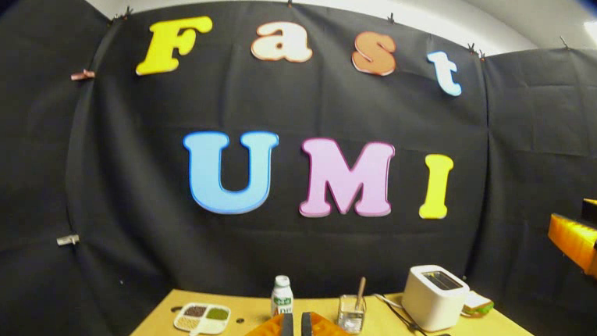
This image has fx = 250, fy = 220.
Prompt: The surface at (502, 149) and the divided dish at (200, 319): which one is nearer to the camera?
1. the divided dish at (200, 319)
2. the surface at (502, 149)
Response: 1

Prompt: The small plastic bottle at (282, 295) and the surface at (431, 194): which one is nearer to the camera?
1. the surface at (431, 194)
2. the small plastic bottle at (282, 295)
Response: 2

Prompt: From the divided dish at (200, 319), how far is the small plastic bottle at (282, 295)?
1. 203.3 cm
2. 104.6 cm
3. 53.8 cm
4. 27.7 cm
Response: 4

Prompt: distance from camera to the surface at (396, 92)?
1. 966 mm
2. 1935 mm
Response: 1

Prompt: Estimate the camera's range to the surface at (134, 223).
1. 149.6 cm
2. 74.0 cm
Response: 2

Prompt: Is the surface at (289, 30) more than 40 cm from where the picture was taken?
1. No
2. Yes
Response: 2

